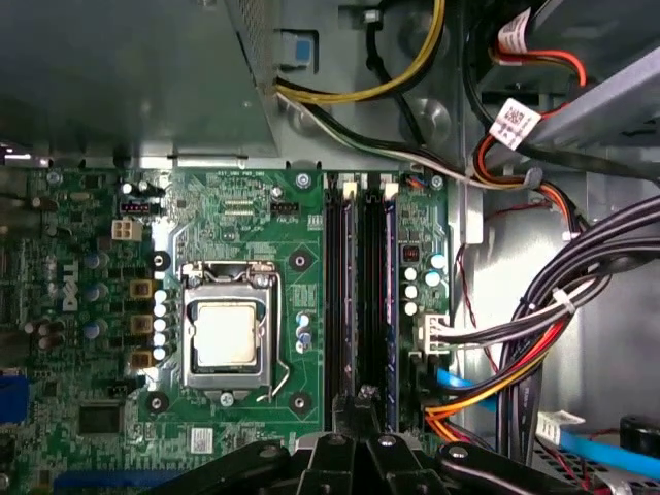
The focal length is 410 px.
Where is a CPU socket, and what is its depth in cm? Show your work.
Location: (230, 315)
Opposite edges: (230, 262), (232, 390)
Size in the image = √((232 − 230)² + (390 − 262)²) = 128 px
Actual size ≈ 6.6 cm
Distance = focal length × actual size / size in the image = 410 × 6.6 / 128 = 21.1 cm
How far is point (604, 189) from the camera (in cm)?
18.0
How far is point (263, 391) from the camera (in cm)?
21.6
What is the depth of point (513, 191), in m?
0.238
